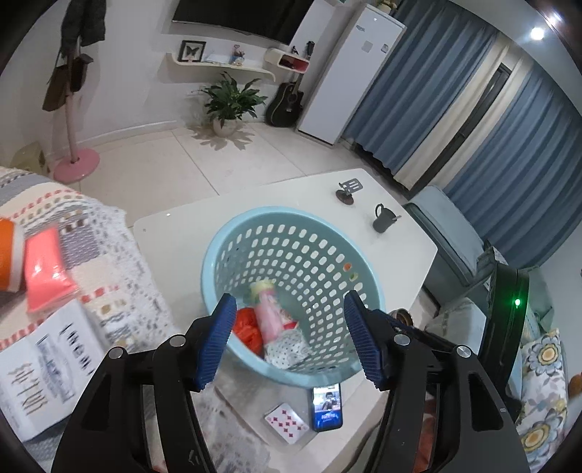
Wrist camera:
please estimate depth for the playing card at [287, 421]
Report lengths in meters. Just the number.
0.347
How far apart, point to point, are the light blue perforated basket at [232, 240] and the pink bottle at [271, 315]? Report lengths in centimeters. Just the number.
15.6
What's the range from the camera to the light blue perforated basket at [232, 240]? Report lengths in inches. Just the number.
12.2
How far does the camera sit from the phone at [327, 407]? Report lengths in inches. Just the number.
15.3
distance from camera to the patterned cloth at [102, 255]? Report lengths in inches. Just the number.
5.0
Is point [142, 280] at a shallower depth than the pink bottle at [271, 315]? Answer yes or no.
yes
